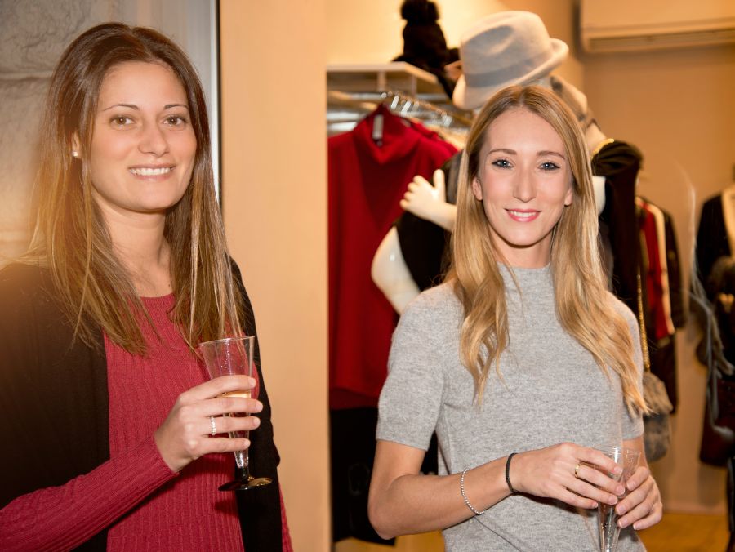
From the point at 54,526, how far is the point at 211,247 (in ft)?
2.01

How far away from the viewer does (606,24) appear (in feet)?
10.8

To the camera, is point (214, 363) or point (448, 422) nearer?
point (214, 363)

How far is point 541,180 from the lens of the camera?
69.8 inches

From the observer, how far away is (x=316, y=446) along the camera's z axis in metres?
3.11

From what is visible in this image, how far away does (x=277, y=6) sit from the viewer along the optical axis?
2.78 meters

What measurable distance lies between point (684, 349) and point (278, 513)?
7.06ft

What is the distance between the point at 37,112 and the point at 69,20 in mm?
239

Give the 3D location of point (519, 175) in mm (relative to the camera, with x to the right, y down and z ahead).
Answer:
(295, -194, 1775)

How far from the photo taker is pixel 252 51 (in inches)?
104

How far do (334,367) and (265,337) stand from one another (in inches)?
30.1

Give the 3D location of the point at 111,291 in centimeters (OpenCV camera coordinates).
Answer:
(-43, 3, 153)

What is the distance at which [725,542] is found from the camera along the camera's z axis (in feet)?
11.7

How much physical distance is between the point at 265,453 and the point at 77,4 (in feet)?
3.42

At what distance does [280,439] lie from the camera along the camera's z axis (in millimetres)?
2842

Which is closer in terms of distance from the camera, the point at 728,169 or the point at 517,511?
the point at 517,511

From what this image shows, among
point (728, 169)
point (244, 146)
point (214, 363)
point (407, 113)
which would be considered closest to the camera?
point (214, 363)

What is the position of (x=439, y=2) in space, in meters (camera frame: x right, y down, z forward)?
(0.32, -1.22, 4.09)

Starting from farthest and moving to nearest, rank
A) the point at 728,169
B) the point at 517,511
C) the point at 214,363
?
the point at 728,169
the point at 517,511
the point at 214,363

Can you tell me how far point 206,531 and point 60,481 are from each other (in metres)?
0.29

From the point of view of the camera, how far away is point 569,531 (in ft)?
5.35

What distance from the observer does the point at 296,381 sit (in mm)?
2943

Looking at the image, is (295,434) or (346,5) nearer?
(295,434)
